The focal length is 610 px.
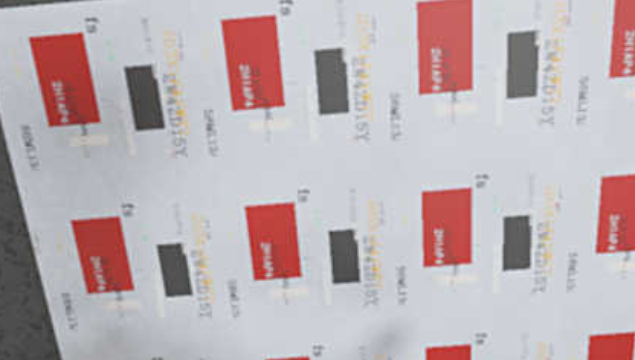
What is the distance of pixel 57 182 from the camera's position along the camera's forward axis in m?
0.251

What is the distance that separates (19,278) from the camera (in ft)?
0.858

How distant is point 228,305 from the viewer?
26.6 cm

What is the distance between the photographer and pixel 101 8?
9.22 inches

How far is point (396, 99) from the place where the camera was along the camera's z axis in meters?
0.244

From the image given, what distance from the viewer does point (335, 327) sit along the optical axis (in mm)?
269

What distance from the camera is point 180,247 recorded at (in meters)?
0.258

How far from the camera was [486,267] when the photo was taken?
0.861 feet
